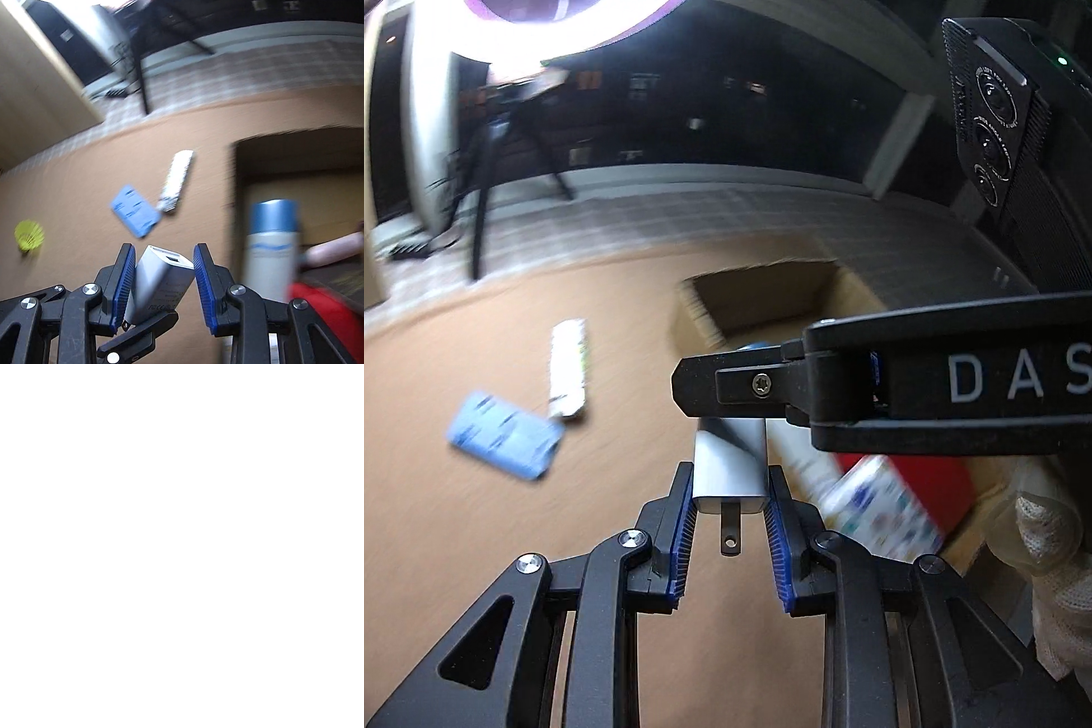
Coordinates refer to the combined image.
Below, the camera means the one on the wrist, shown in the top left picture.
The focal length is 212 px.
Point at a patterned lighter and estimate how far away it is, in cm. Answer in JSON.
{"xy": [176, 180], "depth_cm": 25.7}
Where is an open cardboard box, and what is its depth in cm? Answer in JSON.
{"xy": [305, 150], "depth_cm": 16.6}
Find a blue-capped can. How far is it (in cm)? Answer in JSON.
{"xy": [271, 242], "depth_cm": 15.6}
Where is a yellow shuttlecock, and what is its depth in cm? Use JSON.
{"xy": [29, 235], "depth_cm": 36.5}
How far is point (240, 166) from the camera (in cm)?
20.2
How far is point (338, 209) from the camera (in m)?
0.16
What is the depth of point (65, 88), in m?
0.34
